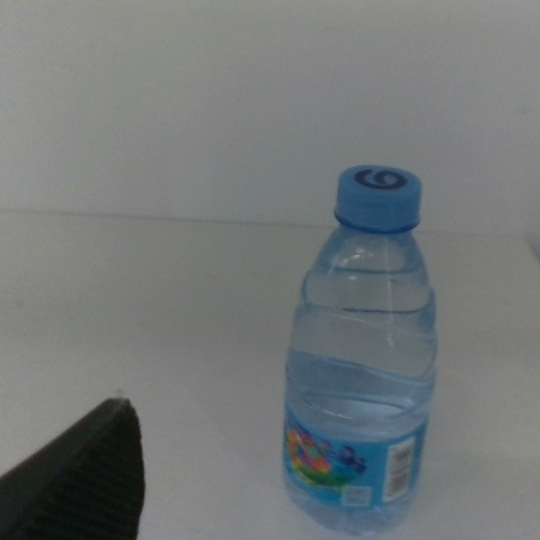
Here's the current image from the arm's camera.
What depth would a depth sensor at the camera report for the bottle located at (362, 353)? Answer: 269 millimetres
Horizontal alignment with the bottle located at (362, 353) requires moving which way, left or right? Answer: Right
